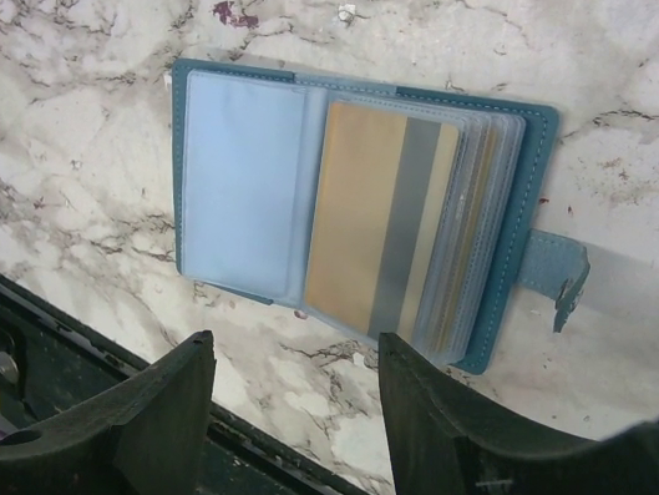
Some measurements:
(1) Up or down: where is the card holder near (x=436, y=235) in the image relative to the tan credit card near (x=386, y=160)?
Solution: down
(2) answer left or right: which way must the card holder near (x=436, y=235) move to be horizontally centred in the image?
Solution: left
